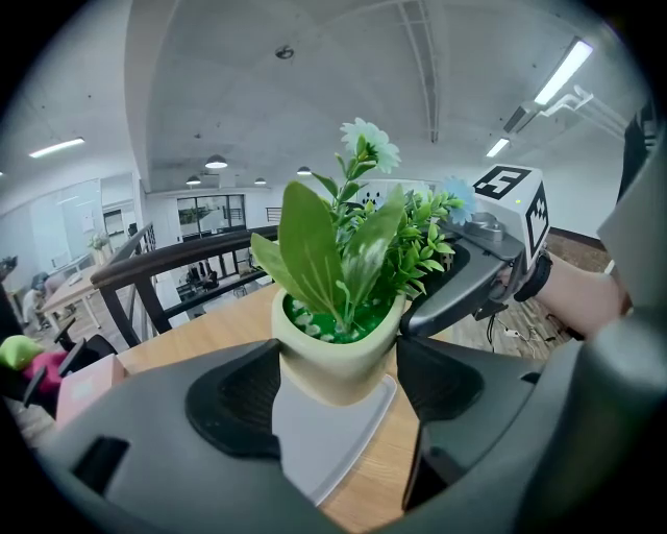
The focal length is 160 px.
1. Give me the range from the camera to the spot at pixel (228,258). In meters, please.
7.373 m
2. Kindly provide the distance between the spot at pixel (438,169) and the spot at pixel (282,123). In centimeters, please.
501.0 cm
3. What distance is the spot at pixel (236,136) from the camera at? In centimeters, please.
346.5 cm
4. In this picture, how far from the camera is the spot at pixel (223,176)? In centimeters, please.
493.0 cm
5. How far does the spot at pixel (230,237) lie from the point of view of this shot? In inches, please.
23.7 in
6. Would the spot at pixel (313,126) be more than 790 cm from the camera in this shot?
nope
